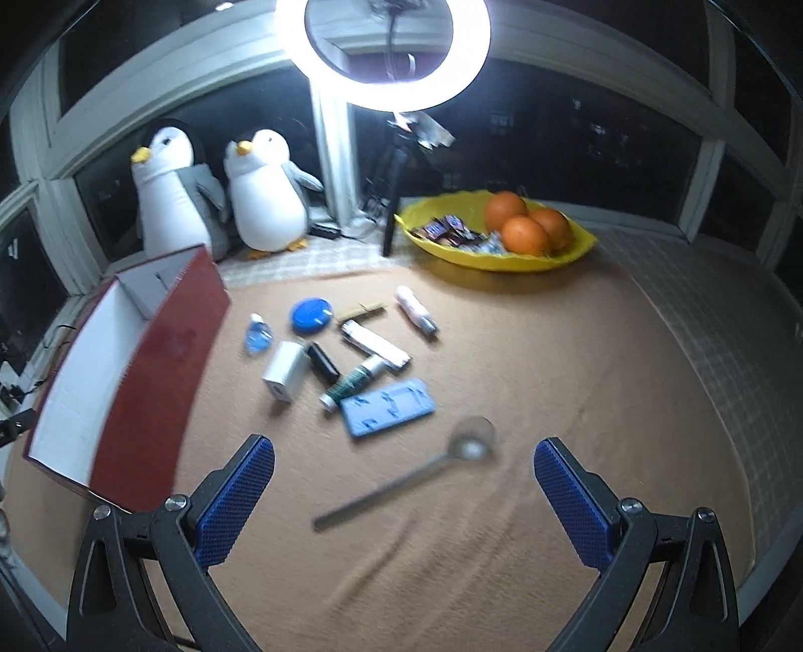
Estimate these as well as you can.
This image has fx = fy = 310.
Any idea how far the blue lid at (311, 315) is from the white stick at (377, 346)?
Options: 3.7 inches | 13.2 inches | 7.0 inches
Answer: 3.7 inches
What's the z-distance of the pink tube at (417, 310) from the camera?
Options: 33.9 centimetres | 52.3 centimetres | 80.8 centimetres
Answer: 33.9 centimetres
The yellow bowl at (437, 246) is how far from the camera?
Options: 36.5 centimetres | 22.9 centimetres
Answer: 36.5 centimetres
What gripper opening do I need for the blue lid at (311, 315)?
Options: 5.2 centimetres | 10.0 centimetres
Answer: 5.2 centimetres
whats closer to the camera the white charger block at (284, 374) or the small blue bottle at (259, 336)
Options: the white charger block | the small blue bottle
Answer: the white charger block
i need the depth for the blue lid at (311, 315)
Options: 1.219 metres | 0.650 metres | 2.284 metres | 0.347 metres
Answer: 0.347 metres
